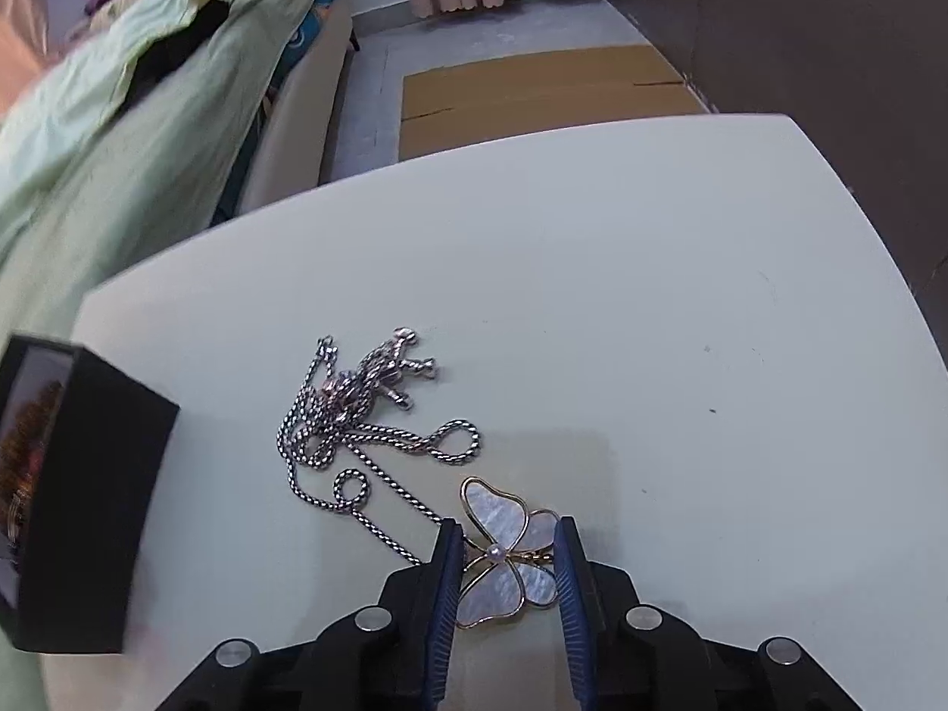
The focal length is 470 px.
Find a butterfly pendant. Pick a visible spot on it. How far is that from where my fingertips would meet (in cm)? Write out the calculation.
Where the fingertips would meet: at (508, 543), depth ≈ 12.9 cm
Butterfly pendant: at (505, 580), depth ≈ 12.8 cm
Forward = object depth − fingertip depth = 12.8 − 12.9 = -0.1 cm
Right of the fingertips ≈ -0.1 cm
Down from the fingertips ≈ 1.1 cm
Total distance = √(forward² + right² + down²) = √((-0.1)² + (-0.1)² + 1.1²) = 1.1 cm
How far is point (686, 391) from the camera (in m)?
0.140
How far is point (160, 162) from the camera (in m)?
0.302
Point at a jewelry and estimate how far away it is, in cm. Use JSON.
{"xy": [328, 416], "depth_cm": 15.3}
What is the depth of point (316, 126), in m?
0.721
